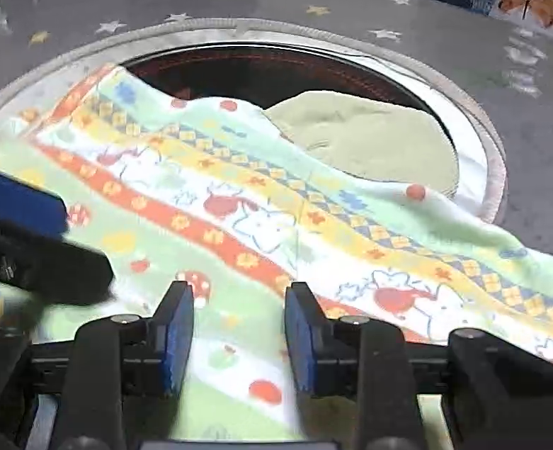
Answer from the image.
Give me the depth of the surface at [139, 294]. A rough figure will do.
About 17 centimeters

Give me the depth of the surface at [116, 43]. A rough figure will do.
About 38 centimeters

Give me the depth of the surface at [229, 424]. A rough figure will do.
About 14 centimeters

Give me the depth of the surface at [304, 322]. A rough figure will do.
About 12 centimeters

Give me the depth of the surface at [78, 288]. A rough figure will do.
About 15 centimeters

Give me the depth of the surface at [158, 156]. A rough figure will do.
About 23 centimeters

